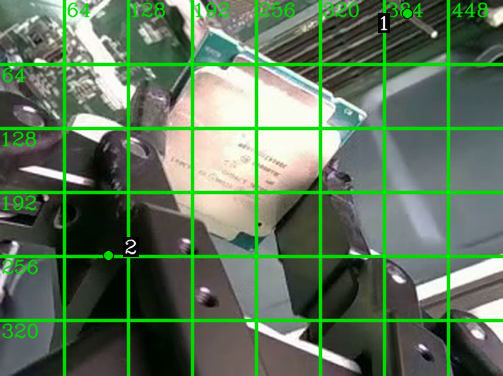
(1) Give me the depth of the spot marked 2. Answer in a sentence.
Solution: I'd estimate 94 millimeters.
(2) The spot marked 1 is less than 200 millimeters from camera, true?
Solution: No
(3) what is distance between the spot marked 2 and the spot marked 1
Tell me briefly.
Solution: approx 245 millimeters
